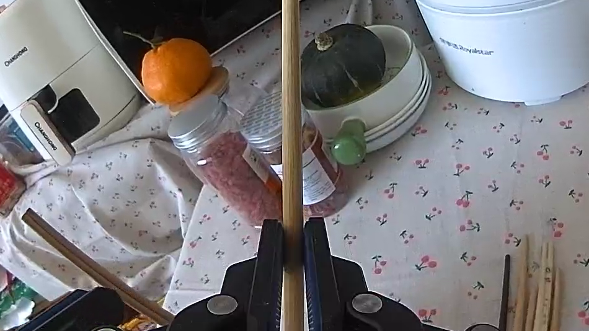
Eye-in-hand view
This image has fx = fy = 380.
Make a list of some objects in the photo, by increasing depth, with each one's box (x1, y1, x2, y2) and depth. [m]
glass jar: [168, 94, 282, 227]; 0.316 m
glass jar: [241, 90, 348, 218]; 0.351 m
white bowl: [308, 25, 424, 139]; 0.355 m
dark green pumpkin: [301, 24, 386, 108]; 0.374 m
orange pumpkin: [141, 38, 212, 104]; 0.390 m

